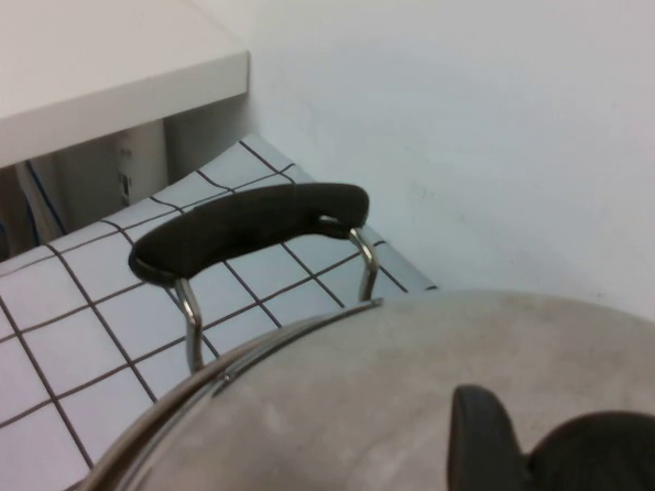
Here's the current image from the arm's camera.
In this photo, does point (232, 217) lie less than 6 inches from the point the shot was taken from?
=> no
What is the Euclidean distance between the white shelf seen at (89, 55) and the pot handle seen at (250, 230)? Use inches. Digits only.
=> 12.1
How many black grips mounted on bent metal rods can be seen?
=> There is one black grip on bent metal rods.
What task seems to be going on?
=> Handling metal cookware
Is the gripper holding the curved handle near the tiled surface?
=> No, the gripper is not touching that handle.
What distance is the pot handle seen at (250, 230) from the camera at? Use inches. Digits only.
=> 9.1
